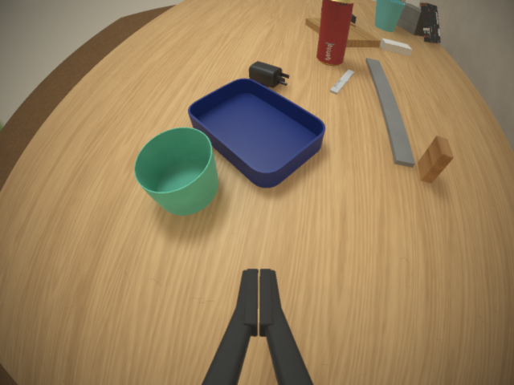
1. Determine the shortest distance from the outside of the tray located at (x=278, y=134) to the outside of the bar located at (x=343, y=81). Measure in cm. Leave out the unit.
9.5
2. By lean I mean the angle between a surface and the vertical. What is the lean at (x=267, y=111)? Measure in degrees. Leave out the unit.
90
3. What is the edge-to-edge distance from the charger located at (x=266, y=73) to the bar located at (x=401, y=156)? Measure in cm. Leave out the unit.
15.0
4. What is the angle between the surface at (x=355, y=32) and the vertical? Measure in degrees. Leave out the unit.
90
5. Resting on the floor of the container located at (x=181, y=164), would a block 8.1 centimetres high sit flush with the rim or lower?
no
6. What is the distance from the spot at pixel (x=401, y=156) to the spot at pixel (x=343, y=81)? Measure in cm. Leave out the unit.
17.0
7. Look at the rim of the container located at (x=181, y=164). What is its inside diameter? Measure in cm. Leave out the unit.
7.8
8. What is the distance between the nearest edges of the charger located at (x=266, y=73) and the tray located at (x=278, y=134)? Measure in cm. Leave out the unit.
2.7
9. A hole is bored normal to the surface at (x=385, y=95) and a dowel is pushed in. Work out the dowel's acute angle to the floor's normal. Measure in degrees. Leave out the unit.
0
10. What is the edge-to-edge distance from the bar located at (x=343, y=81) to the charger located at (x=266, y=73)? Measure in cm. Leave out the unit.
6.7
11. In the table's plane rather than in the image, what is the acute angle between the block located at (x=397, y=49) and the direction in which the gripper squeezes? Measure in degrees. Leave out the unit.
3
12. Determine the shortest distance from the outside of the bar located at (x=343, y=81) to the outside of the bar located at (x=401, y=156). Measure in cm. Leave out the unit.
3.5
